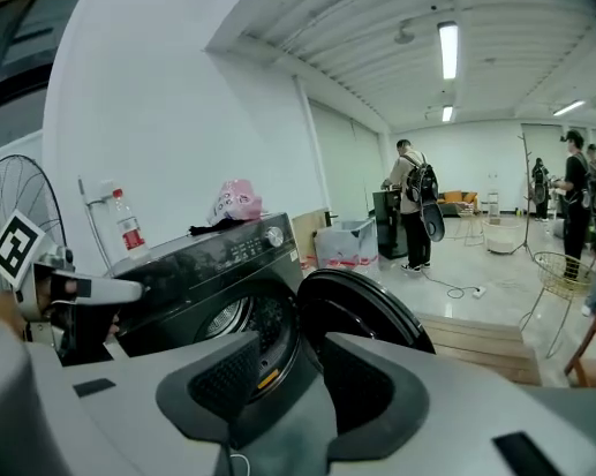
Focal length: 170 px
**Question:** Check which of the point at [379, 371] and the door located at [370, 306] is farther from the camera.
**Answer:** The door located at [370, 306] is the more distant one.

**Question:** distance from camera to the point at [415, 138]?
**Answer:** Depth: 404.9 centimetres.

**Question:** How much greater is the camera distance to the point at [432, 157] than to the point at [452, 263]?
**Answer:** Just about 194.9 centimetres.

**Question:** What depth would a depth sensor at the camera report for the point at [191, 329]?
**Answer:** Depth: 35.4 centimetres.

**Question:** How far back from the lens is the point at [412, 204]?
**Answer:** The point at [412, 204] sits about 184.1 centimetres away.

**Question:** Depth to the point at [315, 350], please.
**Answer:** Around 55.9 centimetres.

